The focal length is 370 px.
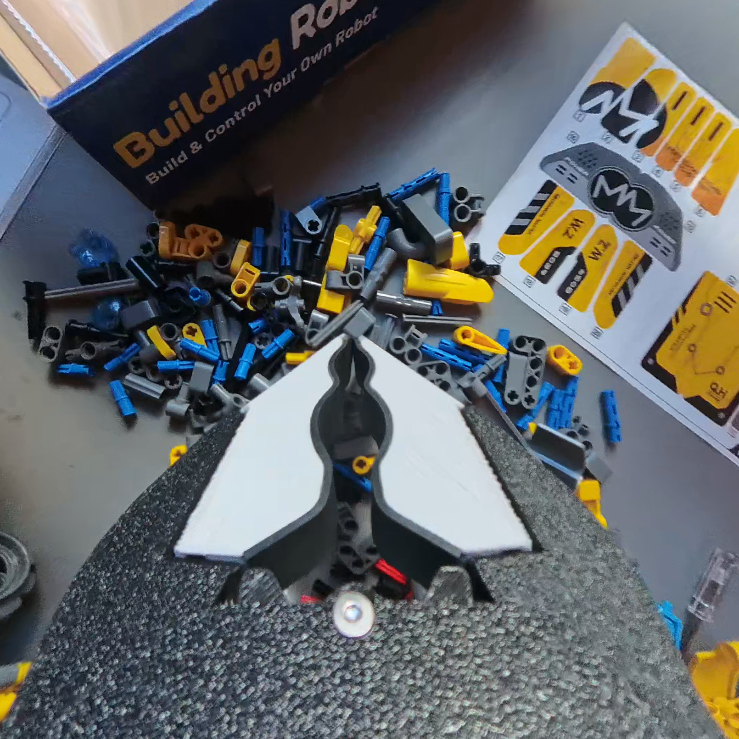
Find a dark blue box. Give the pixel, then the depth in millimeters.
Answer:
(221, 80), 120 millimeters

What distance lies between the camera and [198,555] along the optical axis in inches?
2.42

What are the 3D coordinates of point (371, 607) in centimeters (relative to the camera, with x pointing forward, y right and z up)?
(5.2, 0.0, -3.5)

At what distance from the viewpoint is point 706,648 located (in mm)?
179

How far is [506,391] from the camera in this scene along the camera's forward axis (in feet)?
0.54

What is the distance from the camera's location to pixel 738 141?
0.18m

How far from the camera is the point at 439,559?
6.5cm

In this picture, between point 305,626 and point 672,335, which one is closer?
point 305,626

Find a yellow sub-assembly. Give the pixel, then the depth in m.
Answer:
(731,700), 0.172 m

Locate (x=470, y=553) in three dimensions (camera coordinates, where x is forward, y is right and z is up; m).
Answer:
(0.063, 0.017, -0.032)

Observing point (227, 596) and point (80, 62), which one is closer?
point (227, 596)

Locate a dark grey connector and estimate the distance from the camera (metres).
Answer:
[361,323], 0.158 metres

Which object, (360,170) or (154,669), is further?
(360,170)

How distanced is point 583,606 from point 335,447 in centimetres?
11.1

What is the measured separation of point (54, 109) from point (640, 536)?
267 millimetres

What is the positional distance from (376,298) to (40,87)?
0.407 feet

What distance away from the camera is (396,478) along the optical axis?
0.253 ft

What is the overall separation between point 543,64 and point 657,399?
16.2 cm

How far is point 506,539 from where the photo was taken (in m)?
0.07

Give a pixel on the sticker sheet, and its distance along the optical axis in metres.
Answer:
(660,242), 0.178 metres

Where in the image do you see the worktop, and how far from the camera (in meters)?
(11, 438), 0.151 meters

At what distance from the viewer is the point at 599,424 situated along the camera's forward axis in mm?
174
